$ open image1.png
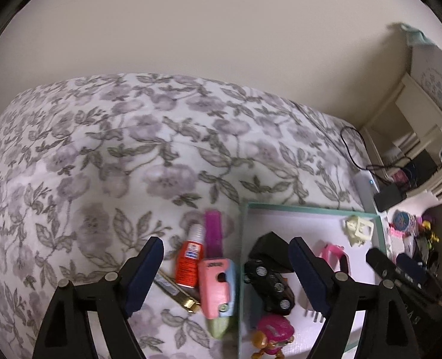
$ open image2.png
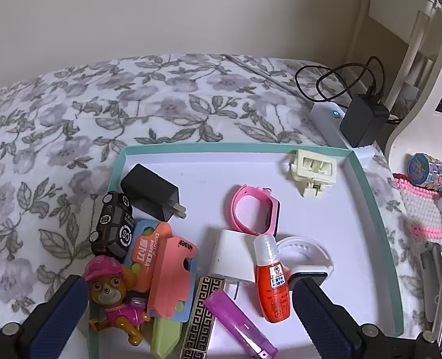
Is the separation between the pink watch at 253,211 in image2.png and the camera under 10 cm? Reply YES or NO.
NO
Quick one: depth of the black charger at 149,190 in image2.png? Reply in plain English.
It's 22.2 cm away.
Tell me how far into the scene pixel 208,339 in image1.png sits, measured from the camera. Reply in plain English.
I'd estimate 15.3 cm.
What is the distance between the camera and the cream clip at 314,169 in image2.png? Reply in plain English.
27.0 cm, roughly.
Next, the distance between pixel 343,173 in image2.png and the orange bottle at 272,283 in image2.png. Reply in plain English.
approx 19.5 cm
